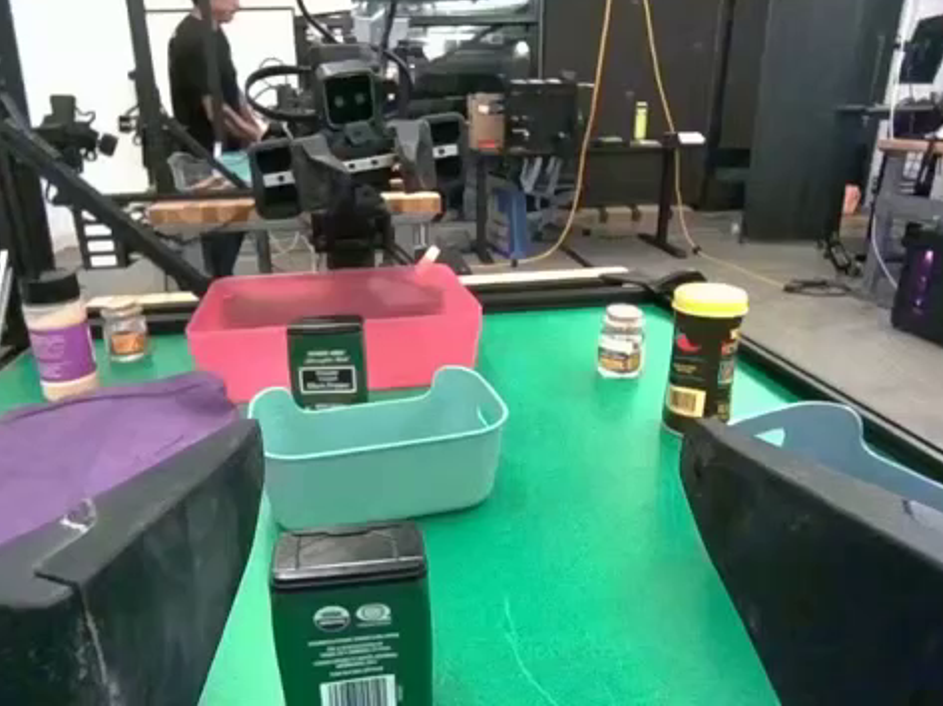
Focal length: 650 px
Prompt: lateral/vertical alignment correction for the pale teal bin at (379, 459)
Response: left: 38 millimeters, then down: 132 millimeters

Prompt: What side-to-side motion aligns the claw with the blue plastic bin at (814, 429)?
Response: right: 225 millimeters

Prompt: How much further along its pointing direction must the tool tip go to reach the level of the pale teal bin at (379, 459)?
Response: approximately 222 millimeters

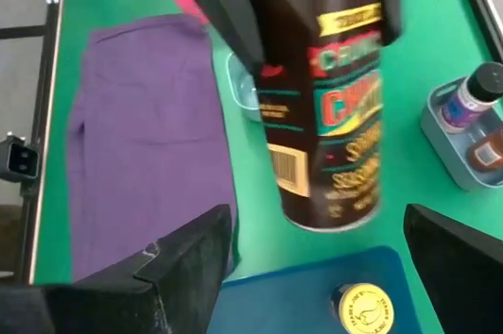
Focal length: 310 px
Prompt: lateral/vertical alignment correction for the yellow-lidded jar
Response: right: 51 millimeters, then down: 168 millimeters

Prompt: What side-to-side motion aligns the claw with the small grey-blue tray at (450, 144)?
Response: right: 191 millimeters

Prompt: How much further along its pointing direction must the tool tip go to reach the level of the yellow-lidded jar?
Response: approximately 134 millimeters

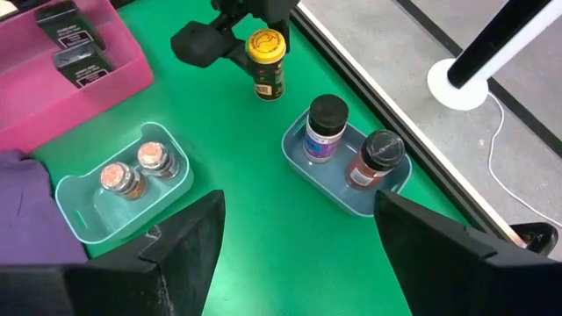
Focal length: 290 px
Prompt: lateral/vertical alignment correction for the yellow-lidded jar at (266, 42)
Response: left: 29 millimeters, then up: 65 millimeters

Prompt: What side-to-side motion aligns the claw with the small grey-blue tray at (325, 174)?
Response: right: 54 millimeters

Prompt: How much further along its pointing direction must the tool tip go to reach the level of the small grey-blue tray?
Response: approximately 283 millimeters

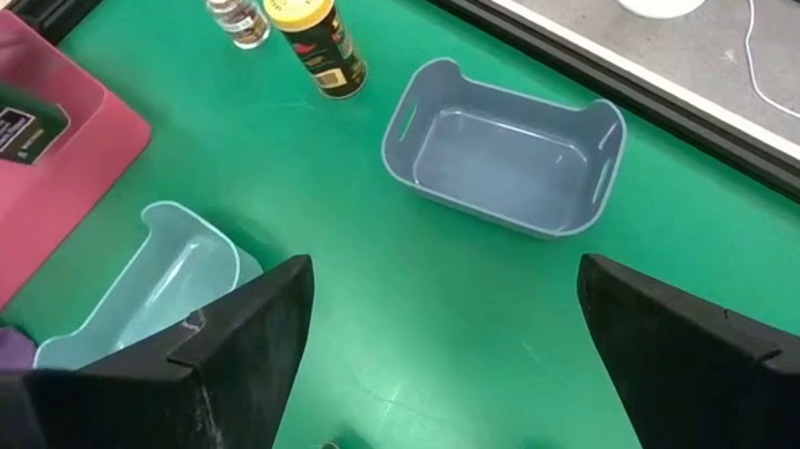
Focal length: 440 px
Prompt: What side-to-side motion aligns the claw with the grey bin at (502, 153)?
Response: right: 60 millimeters

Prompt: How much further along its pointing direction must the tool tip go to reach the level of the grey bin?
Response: approximately 256 millimeters

